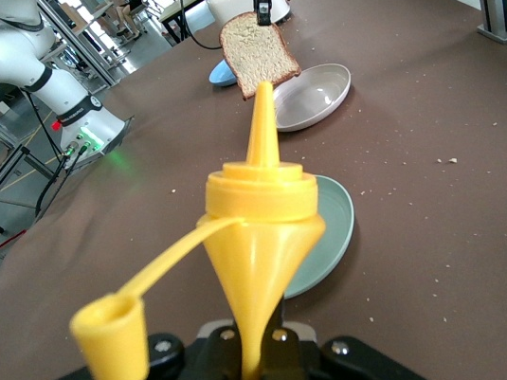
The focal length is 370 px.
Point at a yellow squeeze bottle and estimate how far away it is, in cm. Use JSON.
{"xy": [256, 254], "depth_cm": 11.6}
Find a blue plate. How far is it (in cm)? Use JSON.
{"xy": [223, 78], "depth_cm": 103.3}
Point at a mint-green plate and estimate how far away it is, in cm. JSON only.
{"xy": [336, 208], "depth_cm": 49.1}
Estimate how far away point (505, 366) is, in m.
0.30
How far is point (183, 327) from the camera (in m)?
0.49
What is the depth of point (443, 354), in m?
0.32
